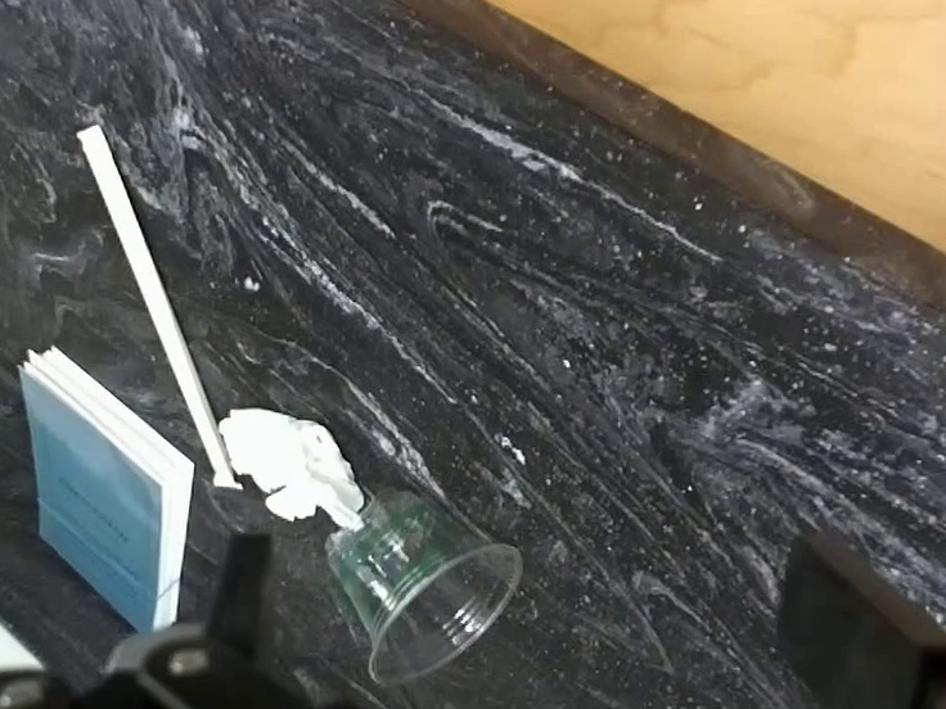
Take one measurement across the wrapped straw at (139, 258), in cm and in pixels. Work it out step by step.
Actual size: about 24.2 cm
Edges: (88, 127), (229, 487)
Size in the image = sqrt((229 - 88)^2 + (487 - 127)^2) = 387 px
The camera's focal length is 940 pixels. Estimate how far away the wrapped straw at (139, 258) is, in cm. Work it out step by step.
Distance = focal length * actual size / size in the image = 940 * 24.2 / 387 = 58.8 cm
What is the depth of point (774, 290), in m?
0.337
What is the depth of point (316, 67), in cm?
41.7
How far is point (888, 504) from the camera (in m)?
0.349
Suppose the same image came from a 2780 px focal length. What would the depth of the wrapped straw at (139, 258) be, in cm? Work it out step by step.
Distance = focal length * actual size / size in the image = 2780 * 24.2 / 387 = 173.8 cm
